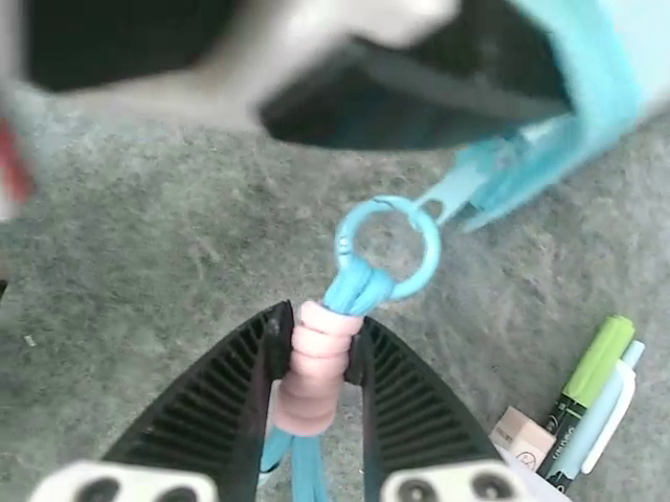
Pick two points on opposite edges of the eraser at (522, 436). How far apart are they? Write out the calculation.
True span ≈ 1.5 cm
Edge pixels: (511, 453), (534, 421)
Span in pixels = √((534 − 511)² + (453 − 421)²) = 39 px
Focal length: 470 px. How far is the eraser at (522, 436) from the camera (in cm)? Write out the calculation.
Depth = focal length × true span ÷ span in pixels = 470 × 1.5 ÷ 39 = 18.1 cm
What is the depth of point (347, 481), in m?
0.197
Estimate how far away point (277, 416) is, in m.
0.129
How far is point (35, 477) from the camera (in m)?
0.184
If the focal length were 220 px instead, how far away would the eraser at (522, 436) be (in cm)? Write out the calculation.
Depth = focal length × true span ÷ span in pixels = 220 × 1.5 ÷ 39 = 8.5 cm
